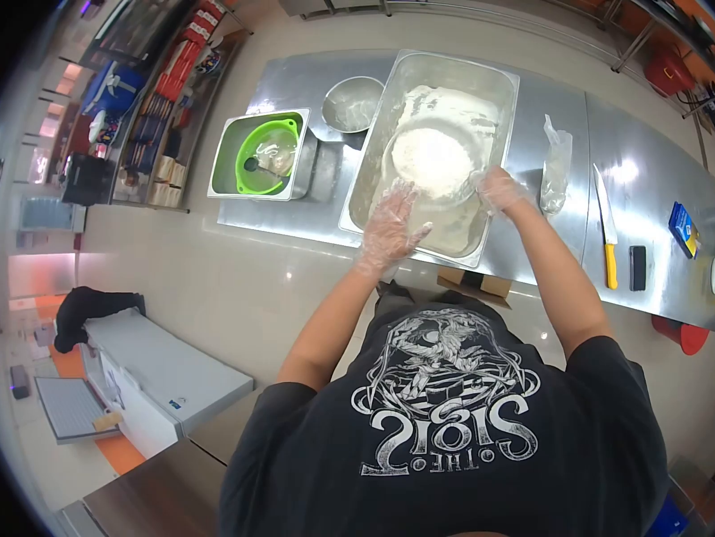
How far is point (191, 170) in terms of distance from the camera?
2.123 meters

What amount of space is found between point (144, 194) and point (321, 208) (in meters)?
2.283

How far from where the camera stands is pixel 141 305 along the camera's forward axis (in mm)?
2279

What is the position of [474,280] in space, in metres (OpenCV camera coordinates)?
(0.418, 0.044, 0.917)

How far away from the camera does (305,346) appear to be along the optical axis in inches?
17.92

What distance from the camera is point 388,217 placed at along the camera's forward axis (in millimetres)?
531

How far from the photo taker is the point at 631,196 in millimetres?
508

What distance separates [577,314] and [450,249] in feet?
1.271

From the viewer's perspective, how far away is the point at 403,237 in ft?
1.766

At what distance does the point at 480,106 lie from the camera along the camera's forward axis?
637 mm

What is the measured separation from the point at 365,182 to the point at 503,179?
0.336m

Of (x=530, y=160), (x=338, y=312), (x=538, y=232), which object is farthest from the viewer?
(x=530, y=160)

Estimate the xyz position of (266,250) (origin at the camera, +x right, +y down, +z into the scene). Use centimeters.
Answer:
(-66.7, -13.4, 191.7)

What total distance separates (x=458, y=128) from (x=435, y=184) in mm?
140

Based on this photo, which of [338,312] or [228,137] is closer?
[338,312]

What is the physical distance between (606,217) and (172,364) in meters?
2.727

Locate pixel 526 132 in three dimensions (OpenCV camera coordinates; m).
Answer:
(0.479, -0.402, 0.611)

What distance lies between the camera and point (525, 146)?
0.623 meters

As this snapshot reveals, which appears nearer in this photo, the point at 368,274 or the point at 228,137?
the point at 368,274

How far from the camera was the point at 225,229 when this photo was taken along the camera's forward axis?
2159 mm

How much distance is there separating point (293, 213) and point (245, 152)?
0.256 m

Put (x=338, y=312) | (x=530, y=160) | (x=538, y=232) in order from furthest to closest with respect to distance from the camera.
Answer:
(x=530, y=160), (x=338, y=312), (x=538, y=232)
